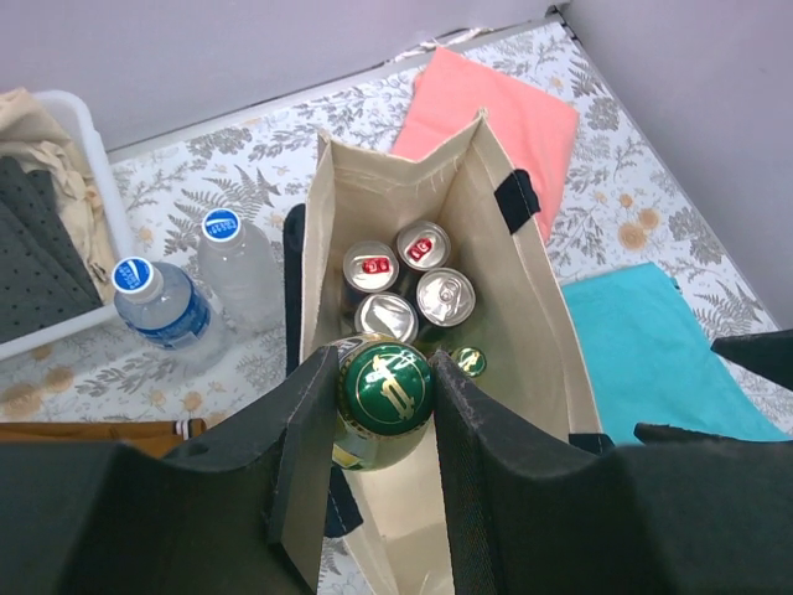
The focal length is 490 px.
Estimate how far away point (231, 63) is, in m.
0.593
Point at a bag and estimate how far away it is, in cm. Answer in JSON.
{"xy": [367, 195], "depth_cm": 40.0}
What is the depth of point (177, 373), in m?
0.530
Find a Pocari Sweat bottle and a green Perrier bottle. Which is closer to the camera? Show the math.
Pocari Sweat bottle: at (238, 265), depth ≈ 40.3 cm
Green Perrier bottle: at (387, 391), depth ≈ 12.8 cm
Depths: 12.8 < 40.3
Answer: green Perrier bottle
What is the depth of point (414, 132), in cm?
64.8
